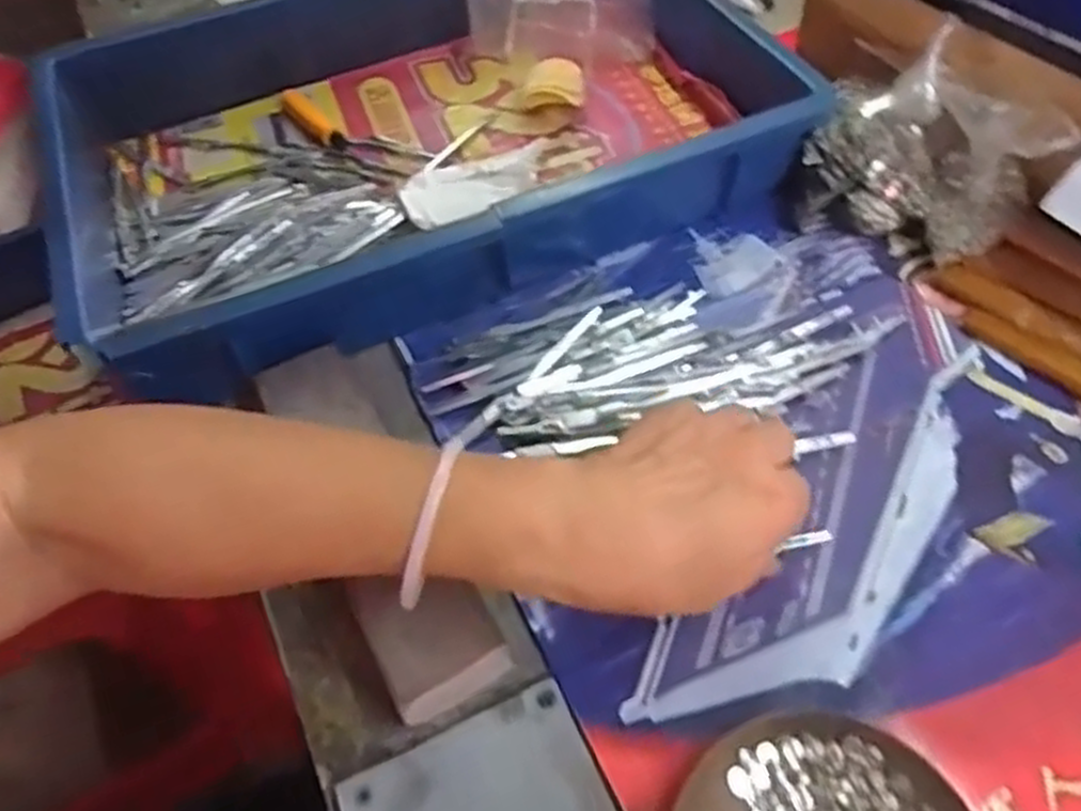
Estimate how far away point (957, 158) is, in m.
0.444
